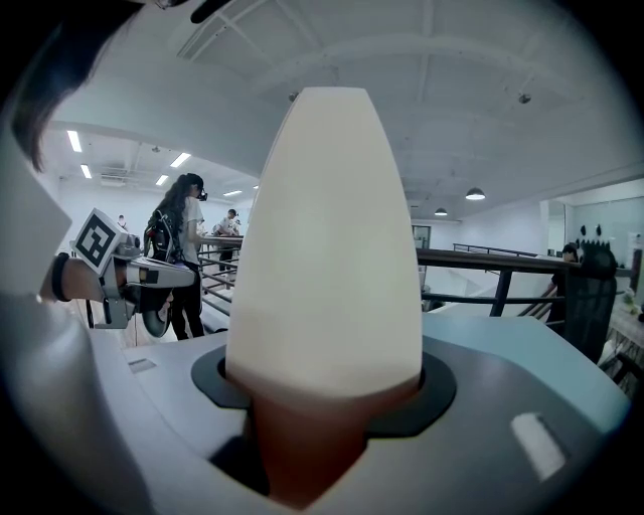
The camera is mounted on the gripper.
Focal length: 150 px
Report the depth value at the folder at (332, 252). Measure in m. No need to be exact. 0.06 m.
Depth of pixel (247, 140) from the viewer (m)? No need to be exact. 2.02 m.
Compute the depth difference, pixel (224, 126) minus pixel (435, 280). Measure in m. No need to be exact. -3.76 m.
